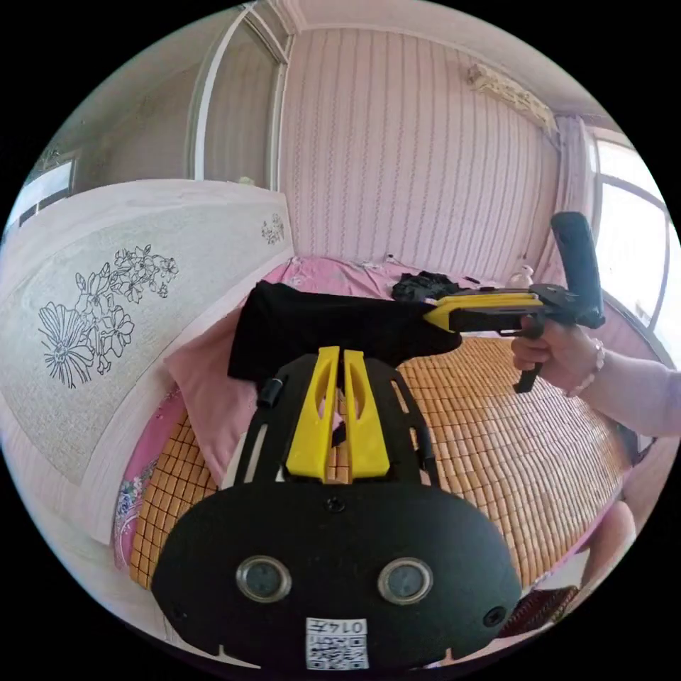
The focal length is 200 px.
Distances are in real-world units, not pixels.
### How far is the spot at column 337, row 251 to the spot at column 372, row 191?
0.77 metres

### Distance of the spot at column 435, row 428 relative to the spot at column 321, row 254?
2.14 metres

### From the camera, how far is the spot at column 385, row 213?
1.83 metres

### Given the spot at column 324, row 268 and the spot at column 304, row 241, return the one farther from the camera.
The spot at column 304, row 241

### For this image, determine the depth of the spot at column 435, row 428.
0.53 metres

